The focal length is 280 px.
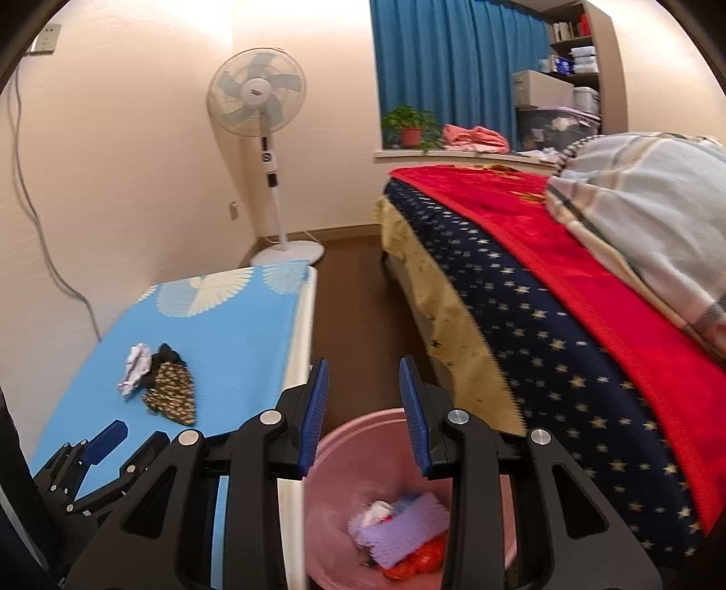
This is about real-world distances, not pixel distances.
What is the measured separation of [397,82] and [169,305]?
83.93 inches

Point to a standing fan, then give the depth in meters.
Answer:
[259,95], 0.873 meters

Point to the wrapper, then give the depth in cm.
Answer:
(171,391), 29.2 cm

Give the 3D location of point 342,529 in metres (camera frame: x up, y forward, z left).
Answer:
(-0.382, 0.344, 0.033)

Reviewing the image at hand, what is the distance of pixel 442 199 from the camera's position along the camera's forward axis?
1.763 ft

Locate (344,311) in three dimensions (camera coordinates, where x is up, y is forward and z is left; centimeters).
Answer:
(-4.8, 107.8, 7.0)

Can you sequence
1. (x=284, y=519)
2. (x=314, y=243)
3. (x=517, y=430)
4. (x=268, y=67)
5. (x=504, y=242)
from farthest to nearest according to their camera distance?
(x=314, y=243), (x=268, y=67), (x=504, y=242), (x=517, y=430), (x=284, y=519)

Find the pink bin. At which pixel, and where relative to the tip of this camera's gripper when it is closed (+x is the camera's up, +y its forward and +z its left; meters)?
(336, 536), offset (-0.344, 0.196, 0.043)

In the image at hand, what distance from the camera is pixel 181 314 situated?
477 mm

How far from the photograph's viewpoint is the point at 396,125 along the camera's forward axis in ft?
4.809

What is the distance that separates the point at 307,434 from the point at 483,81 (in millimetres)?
2580

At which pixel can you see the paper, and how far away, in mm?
[135,369], 314 mm

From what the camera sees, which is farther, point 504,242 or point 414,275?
point 414,275

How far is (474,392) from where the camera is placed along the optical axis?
35.1 cm

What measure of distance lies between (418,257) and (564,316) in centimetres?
44.3

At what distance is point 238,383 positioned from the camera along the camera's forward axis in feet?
1.064

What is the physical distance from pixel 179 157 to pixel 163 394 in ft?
2.757

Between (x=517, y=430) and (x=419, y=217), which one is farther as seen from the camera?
(x=419, y=217)

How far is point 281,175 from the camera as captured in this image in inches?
54.44

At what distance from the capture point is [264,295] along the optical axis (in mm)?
502

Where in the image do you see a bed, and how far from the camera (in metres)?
(567, 318), 0.205 metres

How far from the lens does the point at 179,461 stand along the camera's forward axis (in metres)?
0.054
